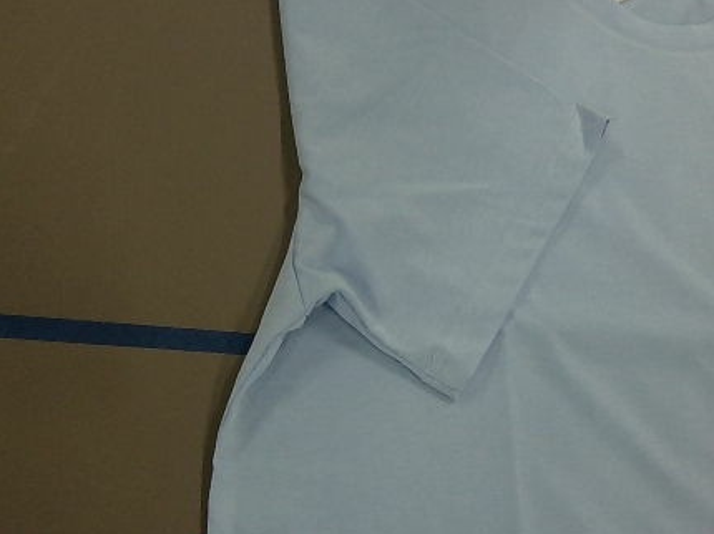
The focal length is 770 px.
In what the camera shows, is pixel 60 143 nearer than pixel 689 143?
Yes

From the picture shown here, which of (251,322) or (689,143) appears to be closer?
(251,322)

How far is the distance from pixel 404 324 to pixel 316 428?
0.064 metres

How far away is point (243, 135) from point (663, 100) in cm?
24.6

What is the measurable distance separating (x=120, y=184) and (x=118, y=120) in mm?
33

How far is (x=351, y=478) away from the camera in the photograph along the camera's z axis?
335 mm

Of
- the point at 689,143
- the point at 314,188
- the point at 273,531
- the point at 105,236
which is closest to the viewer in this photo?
the point at 273,531

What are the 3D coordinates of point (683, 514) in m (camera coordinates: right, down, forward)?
(0.155, 0.118, 0.369)

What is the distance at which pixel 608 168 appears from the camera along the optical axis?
1.381 feet

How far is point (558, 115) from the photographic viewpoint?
1.392 ft

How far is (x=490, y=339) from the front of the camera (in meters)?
0.371

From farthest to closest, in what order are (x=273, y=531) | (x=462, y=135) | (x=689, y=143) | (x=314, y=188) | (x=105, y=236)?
(x=689, y=143) → (x=462, y=135) → (x=314, y=188) → (x=105, y=236) → (x=273, y=531)

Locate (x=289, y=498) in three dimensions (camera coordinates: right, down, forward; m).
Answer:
(-0.028, 0.098, 0.325)

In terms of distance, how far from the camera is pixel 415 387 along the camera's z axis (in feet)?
1.162

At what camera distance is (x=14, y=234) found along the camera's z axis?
33.1cm

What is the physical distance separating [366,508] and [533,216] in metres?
0.170

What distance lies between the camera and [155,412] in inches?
12.73

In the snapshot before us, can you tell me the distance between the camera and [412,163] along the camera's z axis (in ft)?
1.284

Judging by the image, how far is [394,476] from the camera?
340 mm

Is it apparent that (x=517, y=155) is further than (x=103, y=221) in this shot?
Yes

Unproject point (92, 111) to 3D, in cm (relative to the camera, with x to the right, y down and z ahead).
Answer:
(-12.3, -7.2, 35.8)

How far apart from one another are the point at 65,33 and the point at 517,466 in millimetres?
294

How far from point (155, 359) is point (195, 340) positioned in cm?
1.9
